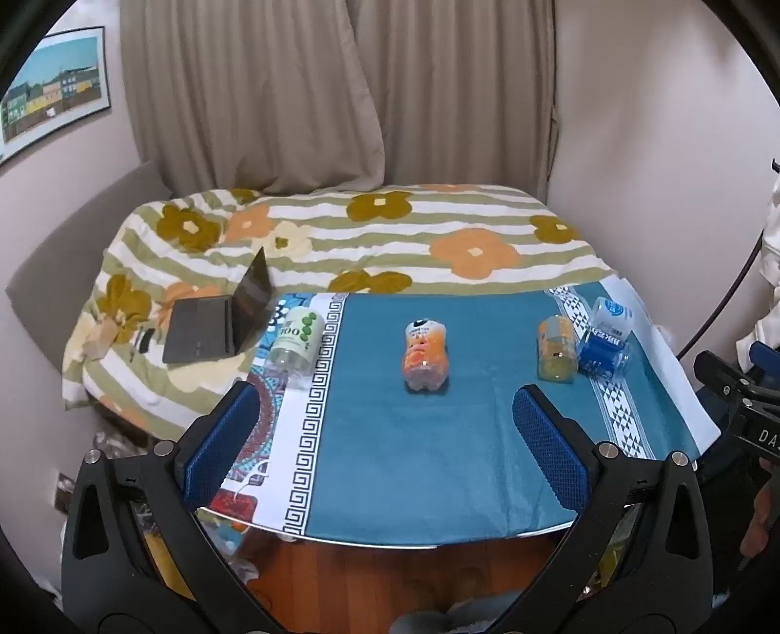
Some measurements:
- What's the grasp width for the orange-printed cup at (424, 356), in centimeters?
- 5.5 cm.
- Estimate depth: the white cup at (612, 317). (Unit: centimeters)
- 39.3 cm.
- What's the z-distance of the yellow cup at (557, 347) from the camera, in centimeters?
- 35.7 cm.
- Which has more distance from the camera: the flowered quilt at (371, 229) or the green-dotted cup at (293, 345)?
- The flowered quilt.
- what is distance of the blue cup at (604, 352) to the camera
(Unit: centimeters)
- 34.4 cm.
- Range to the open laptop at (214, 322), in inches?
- 30.3 in.
